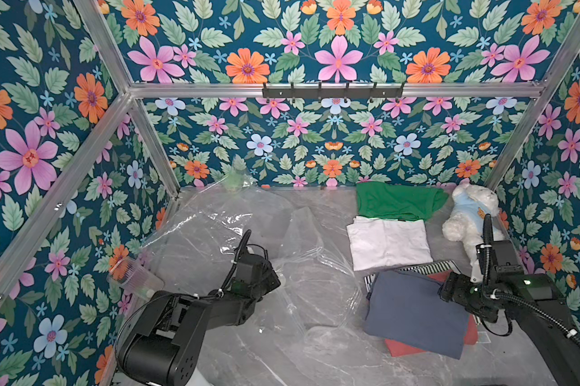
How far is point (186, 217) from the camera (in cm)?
112.6
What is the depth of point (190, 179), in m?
1.236
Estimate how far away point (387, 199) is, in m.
1.172
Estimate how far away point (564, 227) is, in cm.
91.1
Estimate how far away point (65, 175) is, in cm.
72.0
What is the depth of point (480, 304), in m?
0.658
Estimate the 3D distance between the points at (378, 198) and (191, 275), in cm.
67.5
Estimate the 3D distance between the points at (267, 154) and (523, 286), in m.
0.866
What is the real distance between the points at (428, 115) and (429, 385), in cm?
77.5
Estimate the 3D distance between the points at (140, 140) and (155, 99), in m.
0.151
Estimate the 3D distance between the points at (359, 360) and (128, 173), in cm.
85.5
